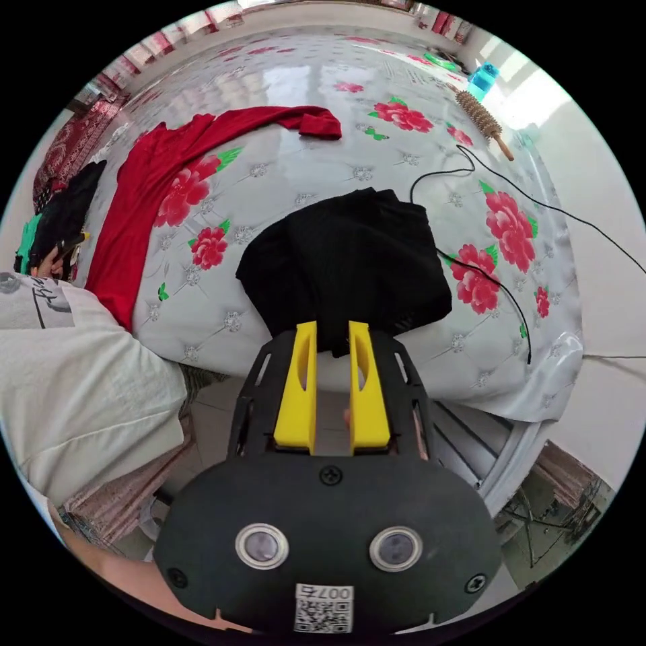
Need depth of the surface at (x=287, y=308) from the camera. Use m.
roughly 0.374 meters
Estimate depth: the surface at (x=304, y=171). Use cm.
roughly 36.5 centimeters
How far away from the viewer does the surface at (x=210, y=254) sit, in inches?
roughly 15.2 inches
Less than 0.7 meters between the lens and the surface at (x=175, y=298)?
yes
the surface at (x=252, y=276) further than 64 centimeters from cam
no
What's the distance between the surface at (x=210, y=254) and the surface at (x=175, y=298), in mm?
roughly 150 millimeters
